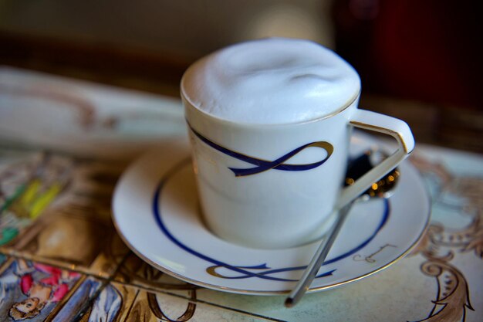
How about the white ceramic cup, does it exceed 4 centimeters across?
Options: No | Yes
Yes
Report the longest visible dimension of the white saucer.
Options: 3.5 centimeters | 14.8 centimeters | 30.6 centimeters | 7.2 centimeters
14.8 centimeters
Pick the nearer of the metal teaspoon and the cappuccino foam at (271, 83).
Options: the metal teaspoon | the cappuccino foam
the cappuccino foam
